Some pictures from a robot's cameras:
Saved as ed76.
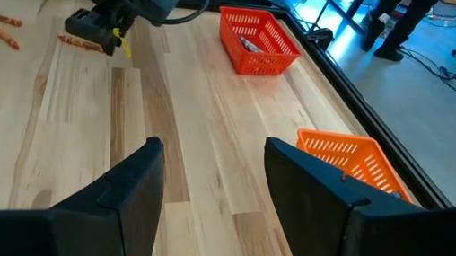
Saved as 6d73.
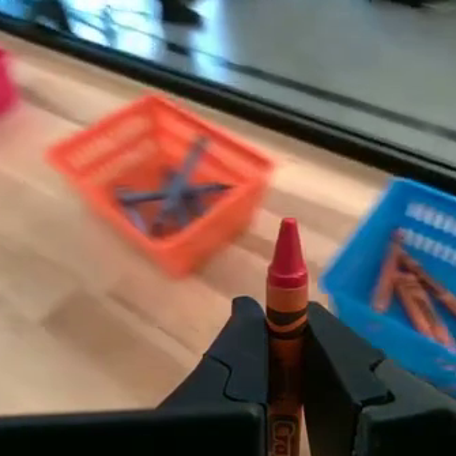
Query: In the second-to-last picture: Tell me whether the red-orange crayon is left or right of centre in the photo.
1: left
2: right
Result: 1
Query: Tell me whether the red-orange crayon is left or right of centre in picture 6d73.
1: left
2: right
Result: 2
